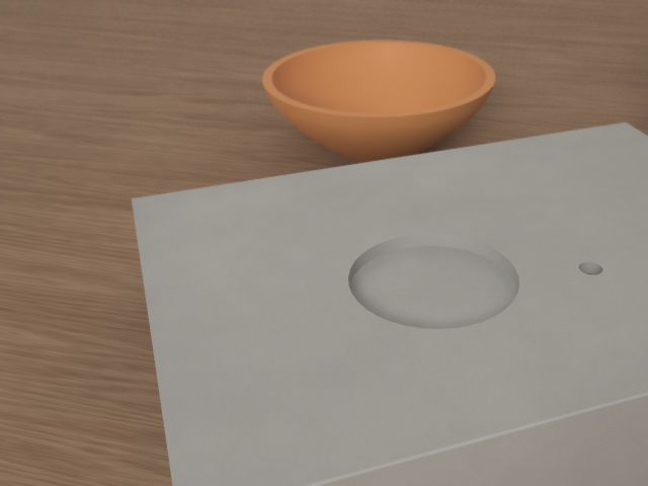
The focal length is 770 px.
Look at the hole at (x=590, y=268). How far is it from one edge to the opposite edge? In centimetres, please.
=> 0.8
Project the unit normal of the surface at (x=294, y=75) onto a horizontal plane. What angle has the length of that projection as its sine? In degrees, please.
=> 62
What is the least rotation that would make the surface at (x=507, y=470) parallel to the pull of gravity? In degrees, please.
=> 0
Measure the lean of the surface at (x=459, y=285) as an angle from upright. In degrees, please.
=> 90
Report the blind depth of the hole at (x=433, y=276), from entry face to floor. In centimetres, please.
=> 0.5
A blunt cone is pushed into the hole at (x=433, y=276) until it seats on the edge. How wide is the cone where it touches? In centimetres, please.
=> 5.4
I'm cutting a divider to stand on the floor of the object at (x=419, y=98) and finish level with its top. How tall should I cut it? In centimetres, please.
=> 3.7
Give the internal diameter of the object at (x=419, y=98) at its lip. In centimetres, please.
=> 11.4
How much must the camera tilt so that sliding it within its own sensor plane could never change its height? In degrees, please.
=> 59
